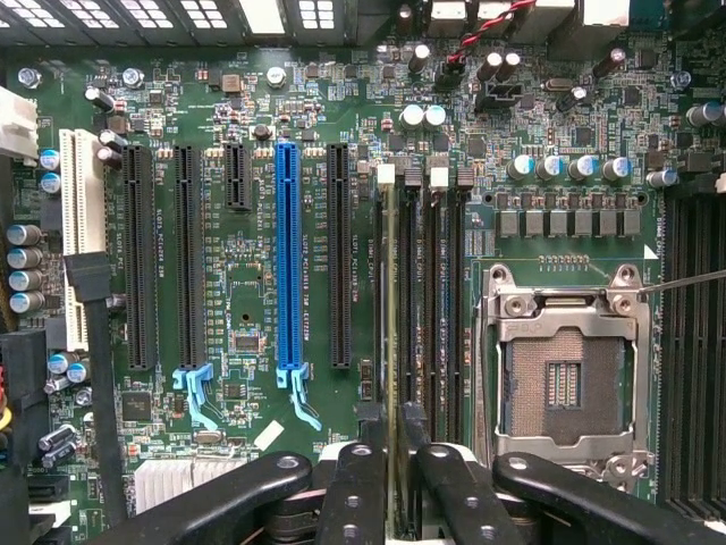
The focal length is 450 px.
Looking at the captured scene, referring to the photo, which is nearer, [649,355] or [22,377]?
[22,377]

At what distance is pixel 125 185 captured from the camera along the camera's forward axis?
0.18 meters

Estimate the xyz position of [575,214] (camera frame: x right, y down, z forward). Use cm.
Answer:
(8.9, -2.7, 18.5)

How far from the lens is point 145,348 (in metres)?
0.18

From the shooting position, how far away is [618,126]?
0.625 feet

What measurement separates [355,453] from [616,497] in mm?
55

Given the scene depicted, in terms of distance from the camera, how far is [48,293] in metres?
0.19

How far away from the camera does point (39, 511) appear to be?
0.18m

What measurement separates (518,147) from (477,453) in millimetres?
133

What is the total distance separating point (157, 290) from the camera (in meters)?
0.19

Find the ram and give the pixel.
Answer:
(391, 295)

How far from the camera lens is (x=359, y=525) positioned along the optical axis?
75 millimetres

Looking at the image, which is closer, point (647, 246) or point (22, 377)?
point (22, 377)

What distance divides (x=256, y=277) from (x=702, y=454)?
21.0cm

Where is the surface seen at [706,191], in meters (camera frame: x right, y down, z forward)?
(0.136, -0.034, 0.174)

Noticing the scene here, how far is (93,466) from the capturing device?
0.626 ft

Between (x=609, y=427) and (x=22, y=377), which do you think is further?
(x=609, y=427)

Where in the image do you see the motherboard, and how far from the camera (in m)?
(244, 308), 0.190 m

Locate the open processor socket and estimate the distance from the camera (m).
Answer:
(564,380), 0.193 m

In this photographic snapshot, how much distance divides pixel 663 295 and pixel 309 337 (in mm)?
156
